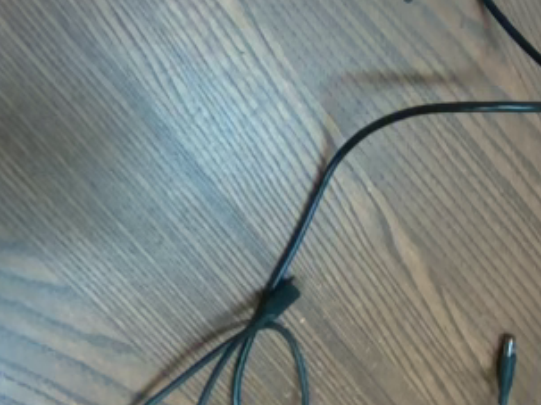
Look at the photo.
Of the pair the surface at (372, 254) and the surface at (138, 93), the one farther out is the surface at (372, 254).
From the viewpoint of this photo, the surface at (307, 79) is 0.317 m away.
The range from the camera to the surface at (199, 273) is 0.318 m.
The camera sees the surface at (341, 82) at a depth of 0.324 m.
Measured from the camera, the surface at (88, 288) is 0.299 m away.
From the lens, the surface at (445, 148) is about 0.357 m away.
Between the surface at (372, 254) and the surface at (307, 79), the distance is 0.113 m.
